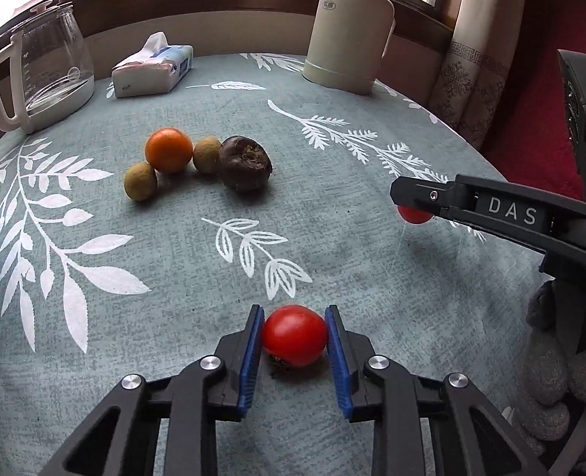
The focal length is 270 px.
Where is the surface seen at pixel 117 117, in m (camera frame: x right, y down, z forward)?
(-0.204, -0.144, 0.237)

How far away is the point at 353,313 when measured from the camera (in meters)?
0.14

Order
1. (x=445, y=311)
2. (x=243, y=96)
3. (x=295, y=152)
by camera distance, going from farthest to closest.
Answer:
(x=243, y=96) > (x=295, y=152) > (x=445, y=311)

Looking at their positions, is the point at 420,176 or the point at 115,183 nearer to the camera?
the point at 115,183

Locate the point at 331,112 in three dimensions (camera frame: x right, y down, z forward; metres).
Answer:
(0.046, -0.153, 0.294)

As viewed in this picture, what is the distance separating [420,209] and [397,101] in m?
0.34

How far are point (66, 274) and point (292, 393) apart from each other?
15.1 cm

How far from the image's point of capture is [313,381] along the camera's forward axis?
110 mm

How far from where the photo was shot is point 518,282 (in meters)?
0.17

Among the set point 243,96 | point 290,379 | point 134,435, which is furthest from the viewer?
point 243,96

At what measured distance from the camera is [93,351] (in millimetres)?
99

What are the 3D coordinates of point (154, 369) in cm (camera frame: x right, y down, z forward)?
(-6.5, 6.1, 10.1)

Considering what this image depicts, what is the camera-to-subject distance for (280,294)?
14.1cm

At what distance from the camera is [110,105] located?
0.27 meters

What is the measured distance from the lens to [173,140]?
0.17m

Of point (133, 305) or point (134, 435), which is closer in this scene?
point (134, 435)

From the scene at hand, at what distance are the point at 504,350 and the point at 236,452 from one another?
0.17 m

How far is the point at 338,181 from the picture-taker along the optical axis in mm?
210

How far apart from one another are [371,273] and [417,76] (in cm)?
92.2

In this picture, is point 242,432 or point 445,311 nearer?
point 242,432

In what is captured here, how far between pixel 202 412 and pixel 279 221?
0.13 m

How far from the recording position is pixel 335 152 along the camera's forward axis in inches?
9.16

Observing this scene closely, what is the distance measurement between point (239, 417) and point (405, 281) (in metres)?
0.13
